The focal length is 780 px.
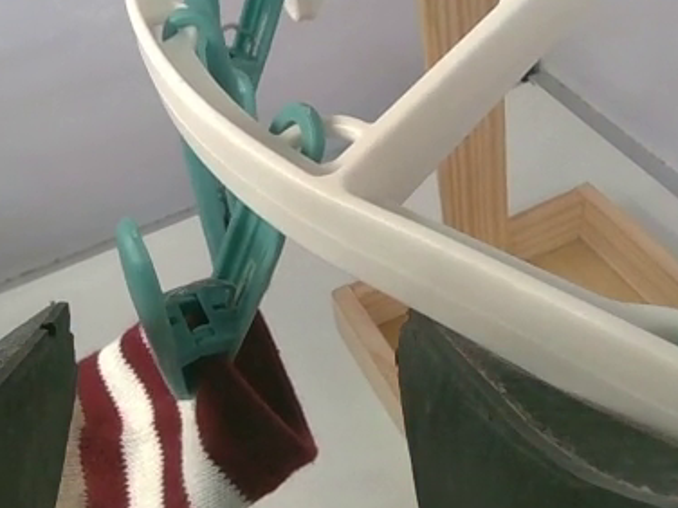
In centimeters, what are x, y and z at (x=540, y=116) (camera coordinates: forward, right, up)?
(82.7, 20.4, 14.3)

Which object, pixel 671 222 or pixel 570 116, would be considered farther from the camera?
pixel 570 116

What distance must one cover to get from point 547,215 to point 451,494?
1.905 feet

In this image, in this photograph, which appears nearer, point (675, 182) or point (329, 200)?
point (329, 200)

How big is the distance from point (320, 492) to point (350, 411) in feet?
0.227

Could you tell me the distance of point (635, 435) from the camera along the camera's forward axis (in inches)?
3.63

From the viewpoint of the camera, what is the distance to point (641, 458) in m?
0.084

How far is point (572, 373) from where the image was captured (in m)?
0.114

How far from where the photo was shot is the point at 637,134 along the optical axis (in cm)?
79.0

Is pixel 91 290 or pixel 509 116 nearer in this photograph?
pixel 91 290

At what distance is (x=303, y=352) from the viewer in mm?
650

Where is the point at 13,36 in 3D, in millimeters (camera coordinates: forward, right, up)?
(645, -284, 190)

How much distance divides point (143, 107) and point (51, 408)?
2.162 feet

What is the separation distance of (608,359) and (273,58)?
2.308 ft

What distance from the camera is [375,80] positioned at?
0.847 metres

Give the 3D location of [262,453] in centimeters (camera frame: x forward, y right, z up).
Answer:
(17.1, -1.7, -4.4)

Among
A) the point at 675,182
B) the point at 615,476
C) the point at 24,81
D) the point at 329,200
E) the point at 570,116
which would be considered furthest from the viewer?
the point at 570,116

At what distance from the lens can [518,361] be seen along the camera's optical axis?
0.121 m

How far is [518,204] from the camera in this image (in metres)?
0.741

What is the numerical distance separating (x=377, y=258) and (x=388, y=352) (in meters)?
0.453

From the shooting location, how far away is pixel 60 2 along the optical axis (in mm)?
643

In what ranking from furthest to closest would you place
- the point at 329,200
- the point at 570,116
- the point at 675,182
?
the point at 570,116, the point at 675,182, the point at 329,200

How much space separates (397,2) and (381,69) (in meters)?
0.075
